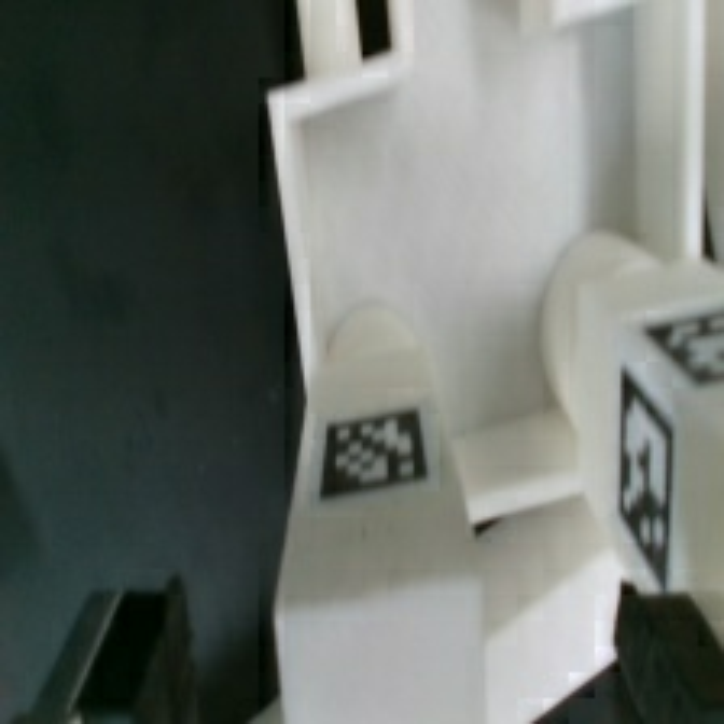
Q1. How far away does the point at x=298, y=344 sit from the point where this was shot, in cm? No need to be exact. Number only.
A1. 16

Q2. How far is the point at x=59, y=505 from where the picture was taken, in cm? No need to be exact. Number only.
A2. 17

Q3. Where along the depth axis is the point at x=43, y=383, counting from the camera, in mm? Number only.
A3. 163

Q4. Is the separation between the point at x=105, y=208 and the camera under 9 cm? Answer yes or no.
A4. No

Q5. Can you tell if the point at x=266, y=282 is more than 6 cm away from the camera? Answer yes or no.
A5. Yes

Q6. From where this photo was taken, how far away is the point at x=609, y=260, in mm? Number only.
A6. 141

